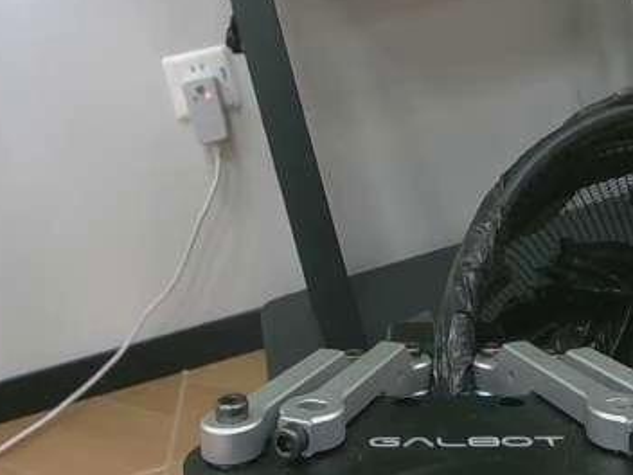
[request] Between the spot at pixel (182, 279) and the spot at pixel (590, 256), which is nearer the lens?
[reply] The spot at pixel (590, 256).
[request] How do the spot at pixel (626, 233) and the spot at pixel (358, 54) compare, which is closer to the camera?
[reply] The spot at pixel (626, 233).
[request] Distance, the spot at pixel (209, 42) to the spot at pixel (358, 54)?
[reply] Around 20.2 cm.
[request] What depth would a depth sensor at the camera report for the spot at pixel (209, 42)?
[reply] Around 95.5 cm.
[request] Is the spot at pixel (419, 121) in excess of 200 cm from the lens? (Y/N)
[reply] N.
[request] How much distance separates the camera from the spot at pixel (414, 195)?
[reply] Around 103.6 cm.
